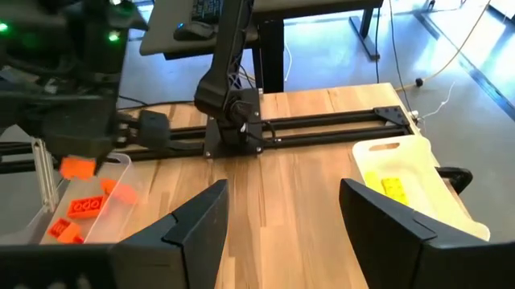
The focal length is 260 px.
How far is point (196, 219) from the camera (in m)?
0.070
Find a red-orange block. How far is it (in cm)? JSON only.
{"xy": [84, 208], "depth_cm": 47.4}
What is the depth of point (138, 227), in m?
0.477
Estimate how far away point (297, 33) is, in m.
2.537
